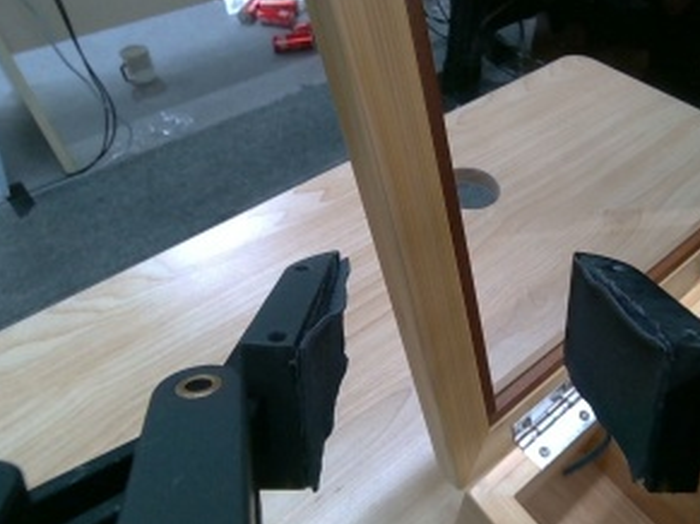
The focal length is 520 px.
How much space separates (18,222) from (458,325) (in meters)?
1.503

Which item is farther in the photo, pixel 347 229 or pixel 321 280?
pixel 347 229

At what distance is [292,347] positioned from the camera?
2.87 inches

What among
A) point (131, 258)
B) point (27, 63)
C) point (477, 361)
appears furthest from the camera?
point (27, 63)

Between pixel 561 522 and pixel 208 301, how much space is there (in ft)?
0.779

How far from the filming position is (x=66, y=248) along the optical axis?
1.319 metres

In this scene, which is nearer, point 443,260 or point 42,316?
point 443,260

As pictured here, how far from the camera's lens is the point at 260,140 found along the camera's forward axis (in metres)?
1.572

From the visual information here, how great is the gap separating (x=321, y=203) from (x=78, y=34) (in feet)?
3.981

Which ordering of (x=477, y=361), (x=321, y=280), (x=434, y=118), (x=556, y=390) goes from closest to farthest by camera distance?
(x=321, y=280)
(x=434, y=118)
(x=477, y=361)
(x=556, y=390)

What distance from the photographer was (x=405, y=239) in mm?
136

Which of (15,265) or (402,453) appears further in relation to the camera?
(15,265)

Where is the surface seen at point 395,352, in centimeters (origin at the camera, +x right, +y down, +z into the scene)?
(2.8, 5.3, 30.8)

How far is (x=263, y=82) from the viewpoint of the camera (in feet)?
5.876

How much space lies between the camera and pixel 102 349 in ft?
1.062

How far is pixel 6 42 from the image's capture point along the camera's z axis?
1.249 meters

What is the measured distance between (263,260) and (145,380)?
4.11 inches

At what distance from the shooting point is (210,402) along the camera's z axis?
0.220ft

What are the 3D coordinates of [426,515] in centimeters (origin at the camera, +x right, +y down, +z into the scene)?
(3.7, 12.2, 24.6)

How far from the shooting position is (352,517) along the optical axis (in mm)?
248

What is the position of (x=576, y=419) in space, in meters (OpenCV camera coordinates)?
(0.090, 0.063, 0.197)

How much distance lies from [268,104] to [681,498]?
1660mm

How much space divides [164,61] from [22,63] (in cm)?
47.6
